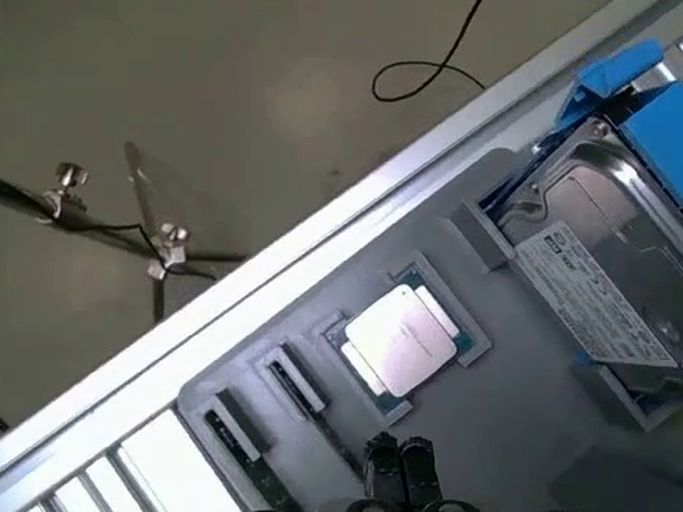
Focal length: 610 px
camera depth of point (183,334) = 30.4 cm
straight-line distance point (188,6) to point (548,62) = 108.8 cm
point (615,190) camera range = 16.4 cm
nearest pick (point (548,62), point (188,6)) = Point (548,62)
farther from lens, point (221,505) or point (6,314) = Point (6,314)
viewer distance to point (334,157) = 119.3 cm
